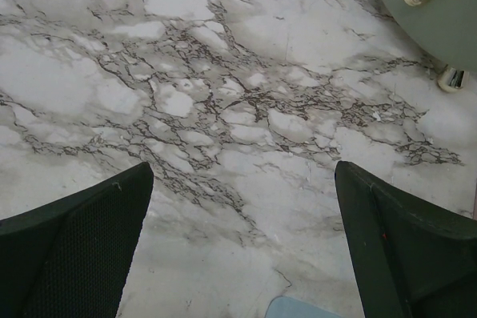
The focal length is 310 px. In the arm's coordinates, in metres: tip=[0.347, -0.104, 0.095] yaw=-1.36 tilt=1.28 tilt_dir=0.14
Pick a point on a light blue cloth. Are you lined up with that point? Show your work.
Light blue cloth: at (283, 306)
Spot straight below the gripper: (222, 200)
Error right in the picture ≈ 0.044 m
Error up in the picture ≈ -0.069 m
Picture right, in the arm's axes = (cos(yaw), sin(yaw)) = (cos(-1.36), sin(-1.36)) = (0.209, -0.978)
Picture up, in the arm's axes = (-sin(yaw), cos(yaw)) = (0.978, 0.209)
Move = error right × picture right + error up × picture up = 0.044 × (0.209, -0.978) + (-0.069) × (0.978, 0.209) = (-0.058, -0.057) m
New position = tip + move = (0.347, -0.104) + (-0.058, -0.057) = (0.289, -0.161) m
Length of the move = √((-0.058)² + (-0.057)²) = 0.081 m
Lined up (within 0.02 m)? 0.081 ≥ 0.02, so no
